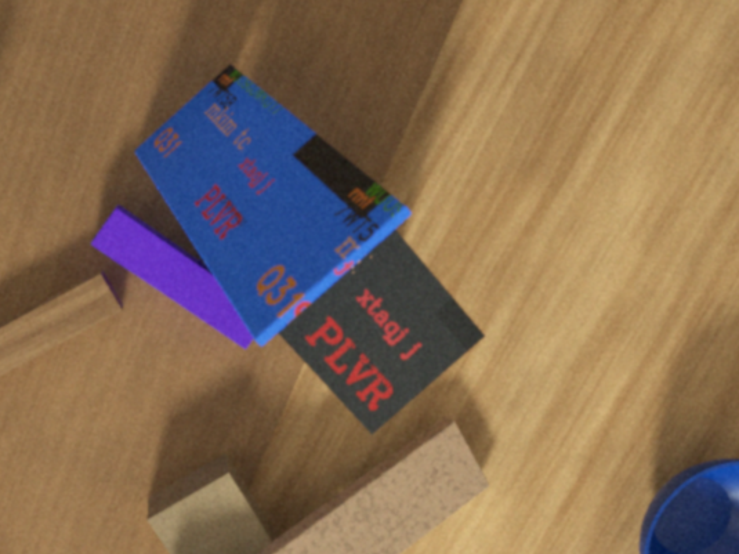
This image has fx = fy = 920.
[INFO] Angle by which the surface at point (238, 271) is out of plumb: 19°
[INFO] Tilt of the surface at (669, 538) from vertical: 89°
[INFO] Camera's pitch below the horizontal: 73°
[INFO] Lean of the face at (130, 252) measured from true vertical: 90°
